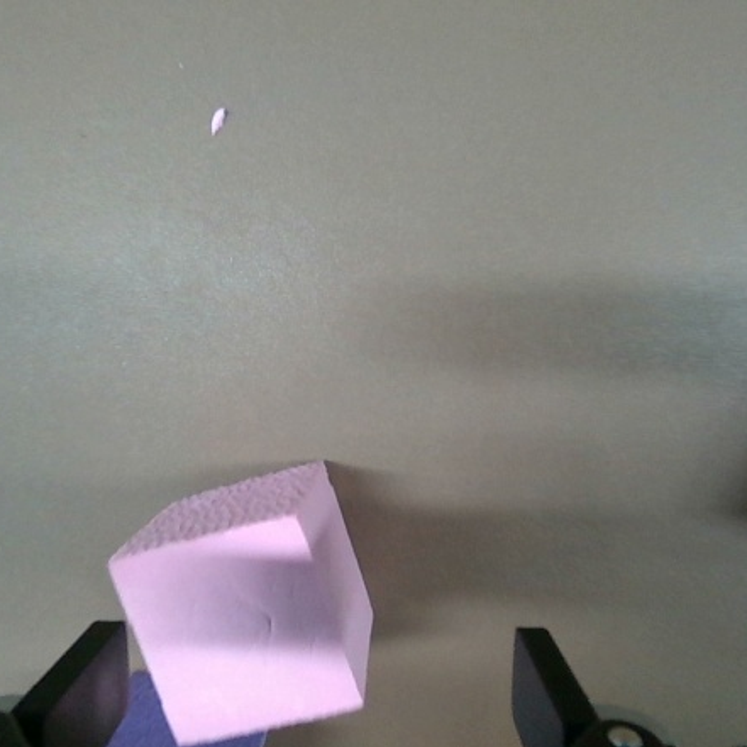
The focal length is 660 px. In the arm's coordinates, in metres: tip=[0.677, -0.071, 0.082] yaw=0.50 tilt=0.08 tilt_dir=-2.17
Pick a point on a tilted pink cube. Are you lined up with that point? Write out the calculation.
Tilted pink cube: at (249, 602)
Spot straight below the gripper: (332, 622)
Offset right in the image ≈ -0.024 m
Offset up in the image ≈ 0.006 m
Image right, in the arm's axes = (cos(yaw), sin(yaw)) = (cos(0.50), sin(0.50)) = (0.878, 0.479)
Image up, in the arm's axes = (-sin(yaw), cos(yaw)) = (-0.479, 0.878)
Move = offset right × image right + offset up × image up = -0.024 × (0.878, 0.479) + 0.006 × (-0.479, 0.878) = (-0.024, -0.006) m
New position = tip + move = (0.677, -0.071) + (-0.024, -0.006) = (0.653, -0.077) m
Distance to move = √((-0.024)² + (-0.006)²) = 0.025 m
Lined up (within 0.02 m)? 0.025 ≥ 0.02, so no
